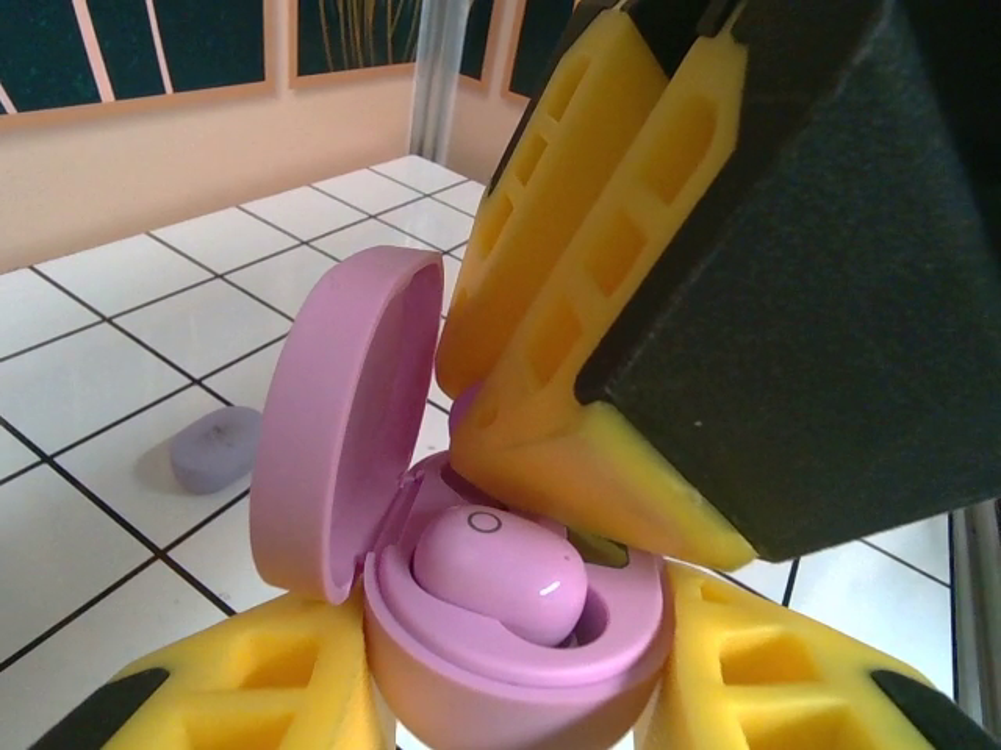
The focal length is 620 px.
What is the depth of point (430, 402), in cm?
45.8
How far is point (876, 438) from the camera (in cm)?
6.1
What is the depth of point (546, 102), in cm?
9.8
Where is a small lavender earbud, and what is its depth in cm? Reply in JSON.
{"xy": [485, 561], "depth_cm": 7.0}
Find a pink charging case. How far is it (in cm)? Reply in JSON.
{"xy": [440, 680], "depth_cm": 6.4}
